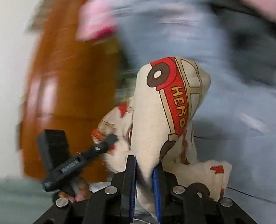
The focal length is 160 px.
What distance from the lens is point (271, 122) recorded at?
0.229 m

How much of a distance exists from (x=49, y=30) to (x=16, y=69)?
0.378 m

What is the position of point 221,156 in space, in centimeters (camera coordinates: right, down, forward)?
(20.0, 10.4, 33.1)

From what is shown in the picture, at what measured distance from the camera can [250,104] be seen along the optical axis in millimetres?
276

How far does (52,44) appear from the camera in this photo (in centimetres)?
89.3

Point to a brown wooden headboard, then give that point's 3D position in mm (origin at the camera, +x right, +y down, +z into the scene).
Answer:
(66, 87), at (-451, -160, 912)

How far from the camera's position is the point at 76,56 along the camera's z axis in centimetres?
93.1

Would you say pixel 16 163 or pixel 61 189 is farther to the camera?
pixel 16 163

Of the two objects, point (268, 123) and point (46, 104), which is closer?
point (268, 123)

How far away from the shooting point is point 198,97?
4.43 inches

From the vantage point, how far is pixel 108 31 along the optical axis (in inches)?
22.45

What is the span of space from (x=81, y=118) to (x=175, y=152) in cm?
89.9

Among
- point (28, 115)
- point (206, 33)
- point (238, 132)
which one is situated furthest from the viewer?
point (28, 115)

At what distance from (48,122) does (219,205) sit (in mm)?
1014

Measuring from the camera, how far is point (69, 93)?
91.8 centimetres

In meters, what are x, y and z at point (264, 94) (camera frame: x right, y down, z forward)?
(0.259, -0.041, 0.249)

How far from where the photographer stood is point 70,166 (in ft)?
0.707
